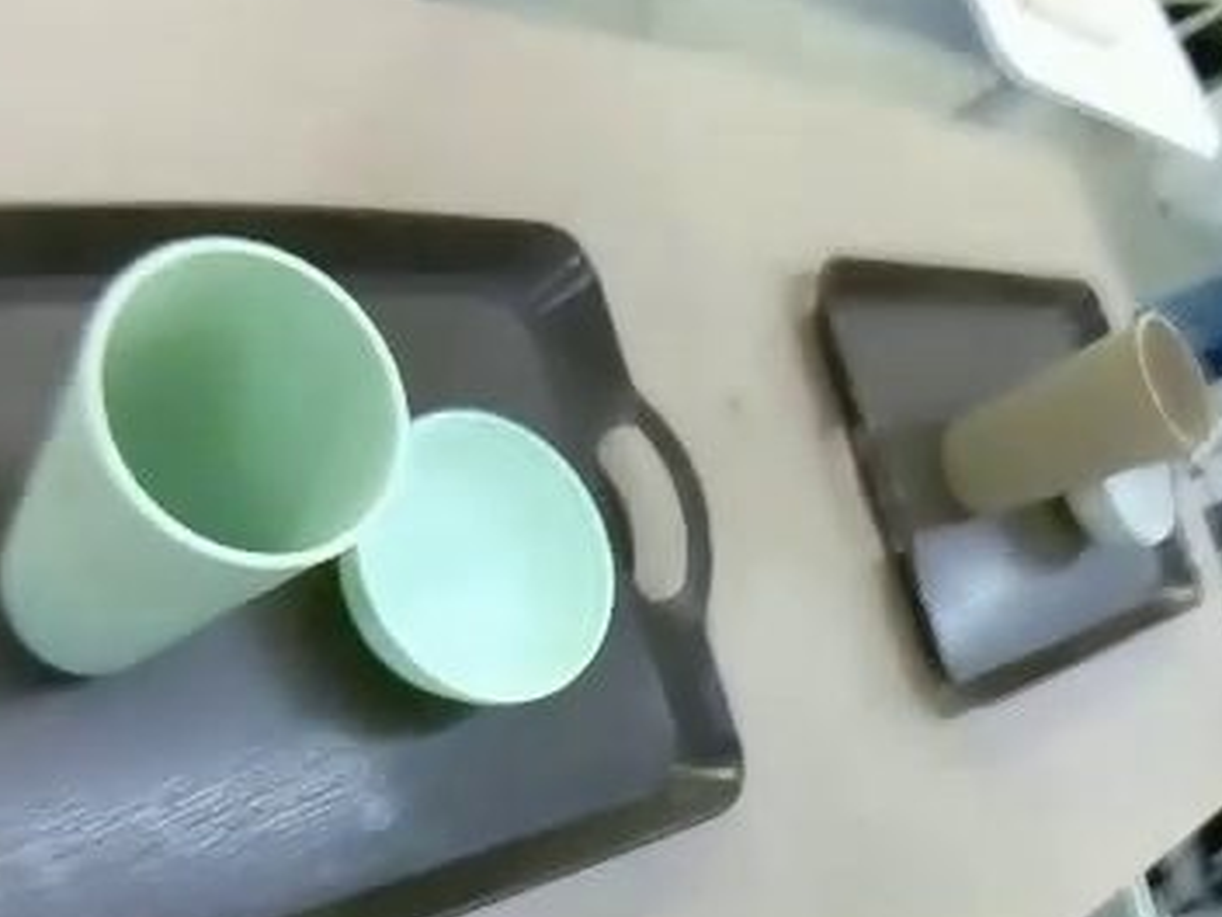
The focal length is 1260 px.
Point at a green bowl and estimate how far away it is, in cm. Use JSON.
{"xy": [480, 557], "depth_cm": 46.9}
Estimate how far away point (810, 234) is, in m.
0.771
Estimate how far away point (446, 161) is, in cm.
56.9
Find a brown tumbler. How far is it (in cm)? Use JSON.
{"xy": [1064, 425], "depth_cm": 73.2}
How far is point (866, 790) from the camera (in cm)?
66.4
